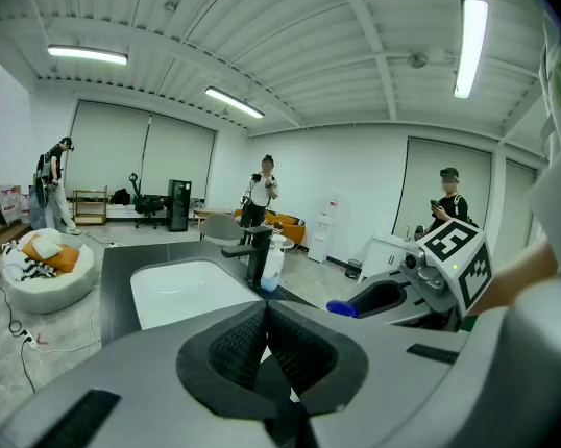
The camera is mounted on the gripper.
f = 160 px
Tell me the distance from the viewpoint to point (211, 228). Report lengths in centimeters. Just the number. 154
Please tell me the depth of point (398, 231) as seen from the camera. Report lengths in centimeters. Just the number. 251
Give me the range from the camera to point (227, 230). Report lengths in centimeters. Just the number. 161
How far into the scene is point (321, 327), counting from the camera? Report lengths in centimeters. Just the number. 7
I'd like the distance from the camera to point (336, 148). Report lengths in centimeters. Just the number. 308
